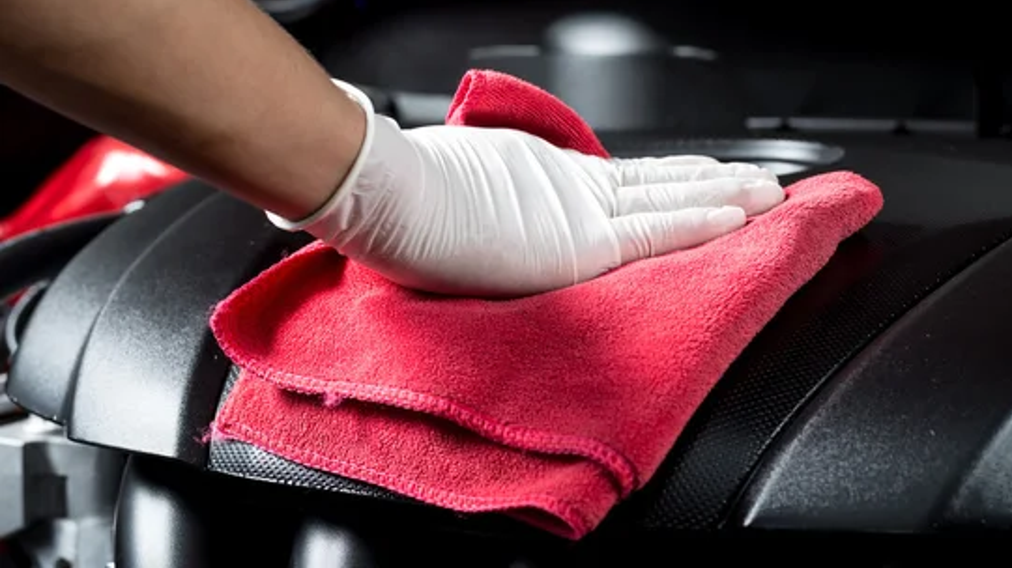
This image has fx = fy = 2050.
camera to the red microfiber cloth distance pls
Give it in m.
The red microfiber cloth sits 0.765m from the camera.
what is distance of the white latex glove to the camera
Give it in m.
Along the camera's viewing axis, the white latex glove is 0.833m out.
Estimate the camera's range to point (315, 165). Give it in m.
Relative to the camera, point (315, 165) sits at a depth of 0.765m.
